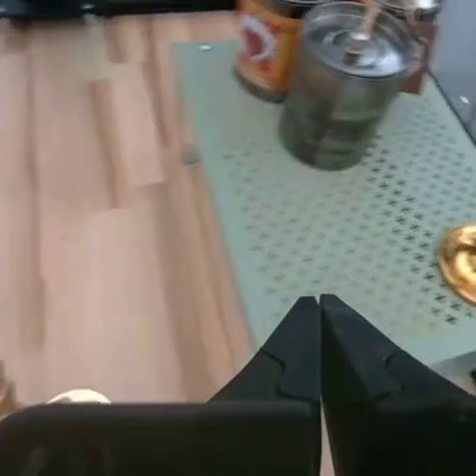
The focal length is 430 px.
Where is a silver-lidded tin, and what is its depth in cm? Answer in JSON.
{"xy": [349, 72], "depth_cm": 26.2}
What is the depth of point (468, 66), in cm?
201.1
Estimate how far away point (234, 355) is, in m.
0.408
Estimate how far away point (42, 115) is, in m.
0.509
